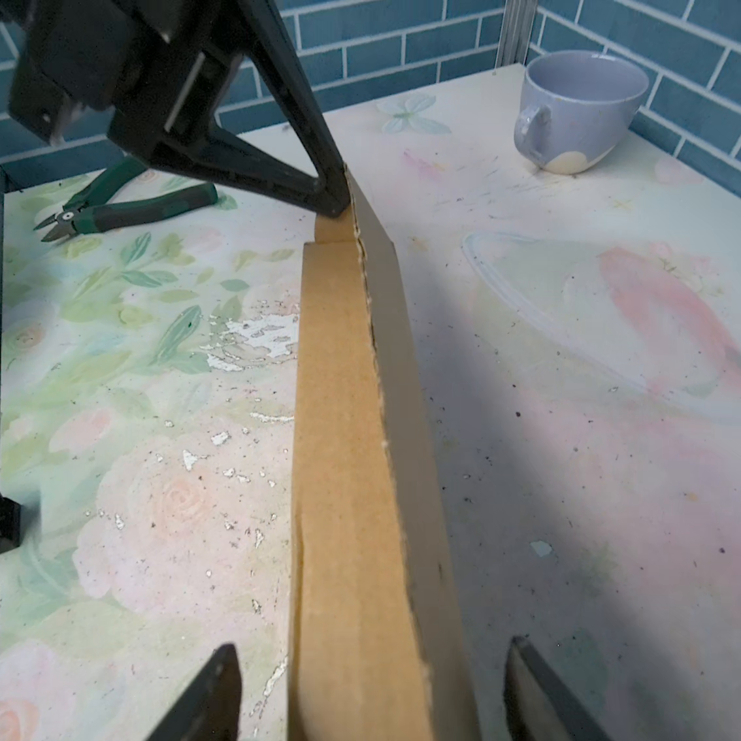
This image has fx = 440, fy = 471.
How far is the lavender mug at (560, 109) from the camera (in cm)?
43.2
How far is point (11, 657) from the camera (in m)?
0.245
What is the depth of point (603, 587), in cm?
25.7
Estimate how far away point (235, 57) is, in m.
0.148
